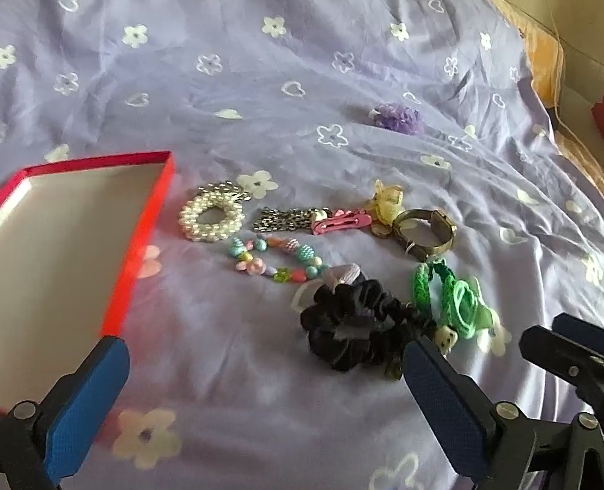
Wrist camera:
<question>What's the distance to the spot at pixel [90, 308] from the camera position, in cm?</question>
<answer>~20.6 centimeters</answer>
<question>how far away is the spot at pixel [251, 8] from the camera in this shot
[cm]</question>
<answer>~48.5 centimeters</answer>
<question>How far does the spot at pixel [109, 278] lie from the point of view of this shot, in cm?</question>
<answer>~22.8 centimeters</answer>
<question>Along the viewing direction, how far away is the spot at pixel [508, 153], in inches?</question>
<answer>~23.7 inches</answer>
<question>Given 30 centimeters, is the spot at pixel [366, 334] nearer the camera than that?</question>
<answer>yep</answer>
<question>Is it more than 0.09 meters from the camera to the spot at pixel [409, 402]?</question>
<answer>yep</answer>
